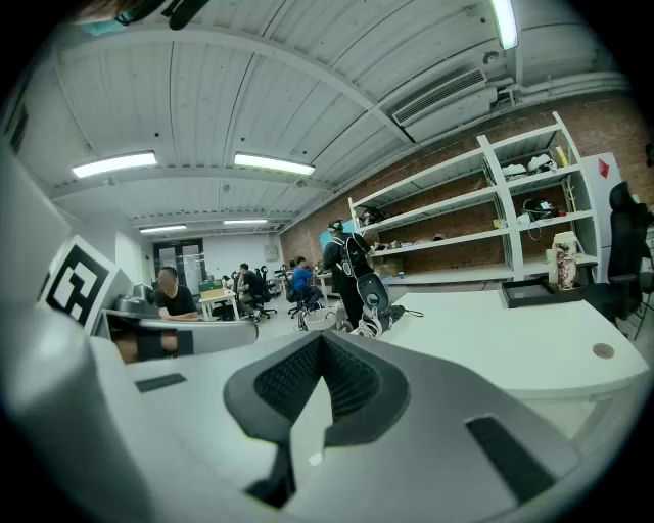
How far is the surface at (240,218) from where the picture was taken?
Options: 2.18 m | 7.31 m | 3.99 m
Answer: 3.99 m
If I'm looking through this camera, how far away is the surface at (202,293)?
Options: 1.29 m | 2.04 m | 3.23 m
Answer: 2.04 m
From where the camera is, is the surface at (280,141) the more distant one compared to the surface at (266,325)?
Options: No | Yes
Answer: No
